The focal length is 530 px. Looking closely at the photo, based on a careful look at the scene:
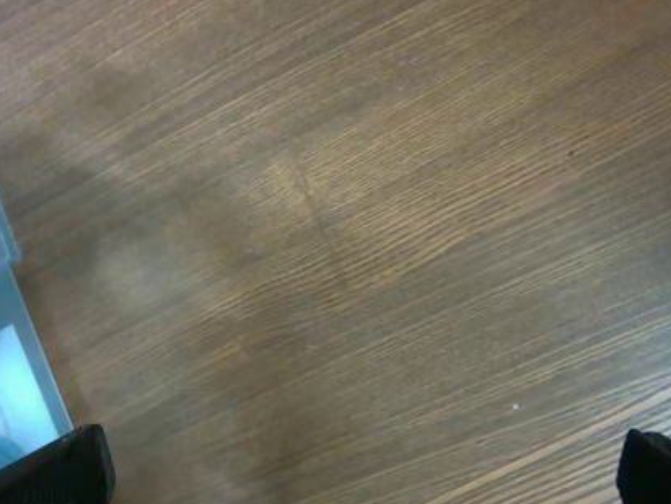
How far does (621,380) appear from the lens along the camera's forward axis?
0.272m

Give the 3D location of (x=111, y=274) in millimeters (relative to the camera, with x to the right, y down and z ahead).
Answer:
(-140, 15, 344)

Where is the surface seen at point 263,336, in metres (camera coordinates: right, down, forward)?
(-0.042, 0.051, 0.319)

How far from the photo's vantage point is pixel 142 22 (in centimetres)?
35.5

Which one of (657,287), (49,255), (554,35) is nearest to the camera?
(657,287)

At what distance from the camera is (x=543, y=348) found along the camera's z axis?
0.282 metres

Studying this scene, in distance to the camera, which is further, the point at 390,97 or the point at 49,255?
the point at 49,255

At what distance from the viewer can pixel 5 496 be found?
0.070 metres

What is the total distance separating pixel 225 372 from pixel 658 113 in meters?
0.290

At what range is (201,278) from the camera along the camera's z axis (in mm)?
331

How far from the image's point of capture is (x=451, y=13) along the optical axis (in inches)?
12.19

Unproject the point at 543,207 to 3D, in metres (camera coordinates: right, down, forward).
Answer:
(0.117, -0.025, 0.289)

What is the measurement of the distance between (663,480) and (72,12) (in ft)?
1.365

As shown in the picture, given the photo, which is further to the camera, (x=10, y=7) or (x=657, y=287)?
(x=10, y=7)

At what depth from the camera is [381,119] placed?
314mm

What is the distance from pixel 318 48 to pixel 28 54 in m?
0.201

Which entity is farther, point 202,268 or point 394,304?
point 202,268

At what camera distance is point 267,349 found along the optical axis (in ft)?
1.042

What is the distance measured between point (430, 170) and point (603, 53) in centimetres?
11.8

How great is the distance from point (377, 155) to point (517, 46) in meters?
0.103

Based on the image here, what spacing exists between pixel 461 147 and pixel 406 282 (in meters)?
0.084

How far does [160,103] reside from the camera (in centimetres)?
34.7

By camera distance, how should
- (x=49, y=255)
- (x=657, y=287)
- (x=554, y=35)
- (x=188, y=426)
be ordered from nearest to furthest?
(x=657, y=287) → (x=554, y=35) → (x=188, y=426) → (x=49, y=255)
